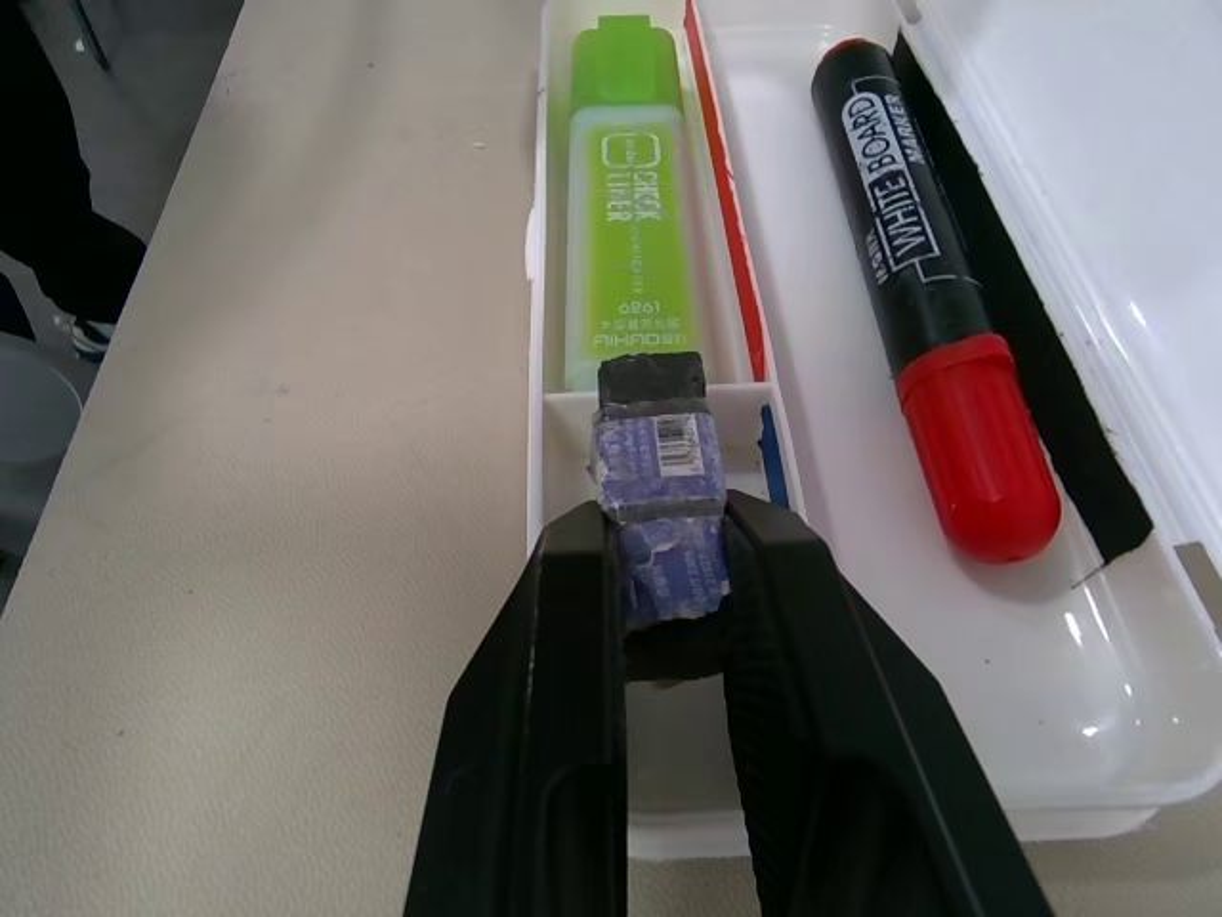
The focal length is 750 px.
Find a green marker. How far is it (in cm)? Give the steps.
Position in the image: (631, 266)
Edge pixels: (569, 203), (682, 203)
Size in pixels = 682 - 569 = 113 px
Real size: about 2.1 cm
Depth = focal length * real size / size in pixels = 750 * 2.1 / 113 = 13.9 cm
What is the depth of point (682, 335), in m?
0.122
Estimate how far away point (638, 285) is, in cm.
12.7
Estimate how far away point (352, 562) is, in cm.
12.4
